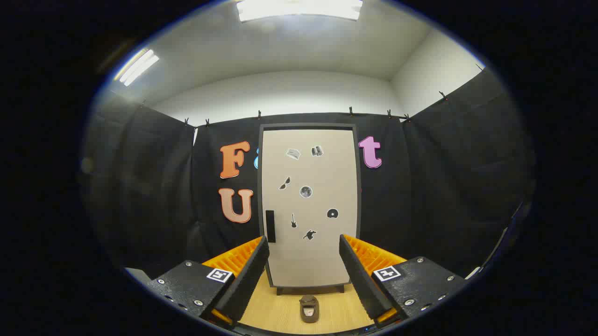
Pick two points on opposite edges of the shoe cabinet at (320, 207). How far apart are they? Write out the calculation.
Actual span ≈ 35.1 cm
Opposite edges: (261, 209), (361, 206)
Apparent span = √((361 − 261)² + (209 − 206)²) = 100 px
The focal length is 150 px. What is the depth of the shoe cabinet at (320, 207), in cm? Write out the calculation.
Depth = focal length × actual span / apparent span = 150 × 35.1 / 100 = 52.6 cm
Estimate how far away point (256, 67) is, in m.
1.681
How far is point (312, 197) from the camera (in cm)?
51.3
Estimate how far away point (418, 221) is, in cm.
92.0
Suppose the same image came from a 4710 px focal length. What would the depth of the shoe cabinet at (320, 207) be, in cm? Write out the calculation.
Depth = focal length × actual span / apparent span = 4710 × 35.1 / 100 = 1653.2 cm
